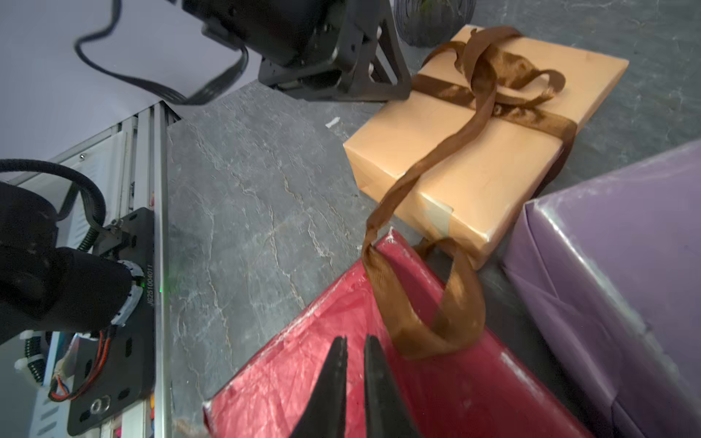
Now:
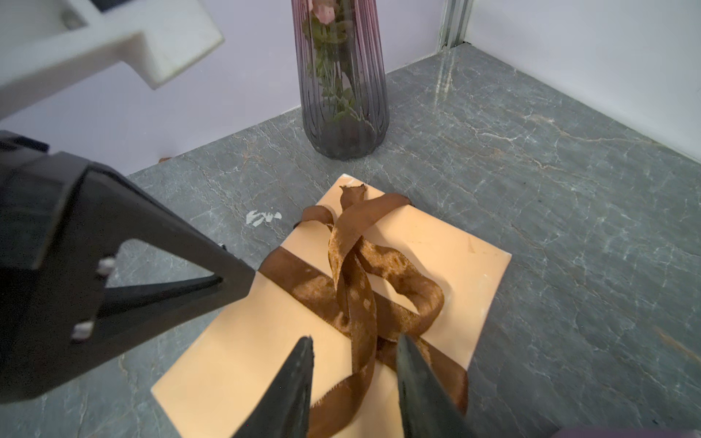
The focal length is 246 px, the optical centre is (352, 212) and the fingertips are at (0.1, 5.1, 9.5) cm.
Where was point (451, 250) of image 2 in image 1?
[567, 61]
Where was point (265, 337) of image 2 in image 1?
[419, 121]
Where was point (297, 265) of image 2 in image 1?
[435, 81]
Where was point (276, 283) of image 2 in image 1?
[422, 92]
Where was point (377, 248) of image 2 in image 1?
[507, 57]
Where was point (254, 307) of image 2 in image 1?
[407, 108]
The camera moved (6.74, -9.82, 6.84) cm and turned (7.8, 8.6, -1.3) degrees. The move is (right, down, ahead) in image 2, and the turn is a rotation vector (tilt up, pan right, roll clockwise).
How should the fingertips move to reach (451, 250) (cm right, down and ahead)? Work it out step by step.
Same point in image 1: (567, 61)
Lens distortion: small, but non-square pixels can throw off triangulation
Depth ~ 15.2 cm
Right of the camera = (x - centre x) * depth / focal length = (451 - 352) * 15.2 / 246 = 6.1 cm
Down from the camera = (y - centre y) * depth / focal length = (250 - 212) * 15.2 / 246 = 2.3 cm
From the fingertips = (right, down, depth) - fingertips = (6.1, 2.3, 15.2) - (0.1, 5.1, 9.5) = (6.0, -2.8, 5.7) cm
Is that point where the fingertips would close? no
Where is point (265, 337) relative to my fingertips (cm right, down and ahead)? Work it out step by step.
Same point in image 1: (419, 121)
Lens distortion: small, but non-square pixels can throw off triangulation
Depth ~ 13.2 cm
Right of the camera ~ -4.6 cm
Down from the camera ~ 6.2 cm
From the fingertips = (right, down, depth) - fingertips = (-4.6, 6.2, 13.2) - (0.1, 5.1, 9.5) = (-4.7, 1.1, 3.7) cm
Is that point where the fingertips would close? no
